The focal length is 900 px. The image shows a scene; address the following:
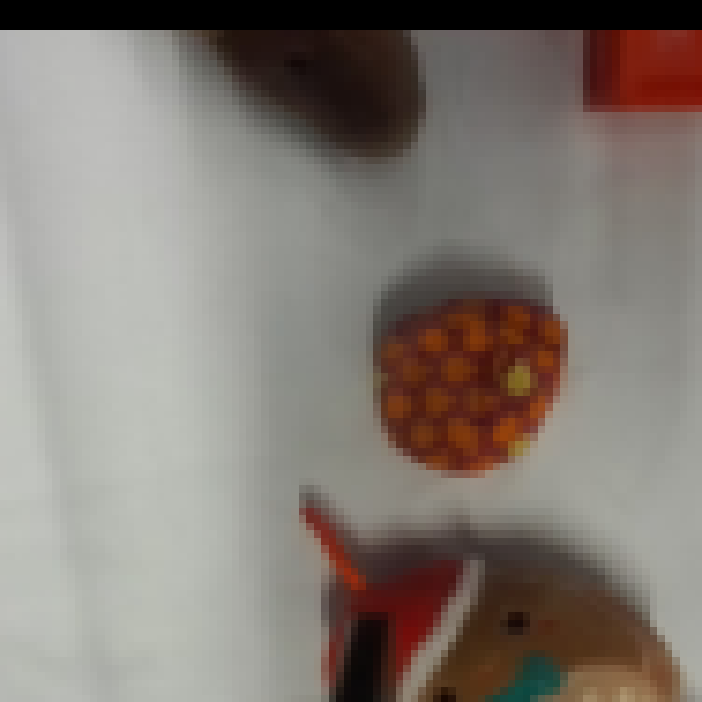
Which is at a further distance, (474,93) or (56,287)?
(56,287)

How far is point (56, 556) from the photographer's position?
15.05 inches

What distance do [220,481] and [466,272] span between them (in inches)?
5.07

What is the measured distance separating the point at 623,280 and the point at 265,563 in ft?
0.608

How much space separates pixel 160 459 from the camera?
1.219 feet

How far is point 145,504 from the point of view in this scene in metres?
0.376

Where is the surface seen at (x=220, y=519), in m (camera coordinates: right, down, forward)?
(-0.053, 0.069, 0.375)

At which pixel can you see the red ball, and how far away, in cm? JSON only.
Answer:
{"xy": [474, 377], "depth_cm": 31.1}

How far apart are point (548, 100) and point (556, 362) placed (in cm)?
9.5

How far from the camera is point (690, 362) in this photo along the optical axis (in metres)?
0.348

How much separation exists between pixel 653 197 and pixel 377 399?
0.419 feet

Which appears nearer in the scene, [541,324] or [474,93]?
[541,324]

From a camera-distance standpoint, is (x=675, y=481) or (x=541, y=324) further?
(x=675, y=481)

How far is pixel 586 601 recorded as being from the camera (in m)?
0.323

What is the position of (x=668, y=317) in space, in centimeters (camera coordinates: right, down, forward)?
(12.3, -1.4, 34.6)

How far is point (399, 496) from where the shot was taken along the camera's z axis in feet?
1.205

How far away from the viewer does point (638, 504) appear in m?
0.361

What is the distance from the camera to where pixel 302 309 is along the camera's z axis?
1.170ft
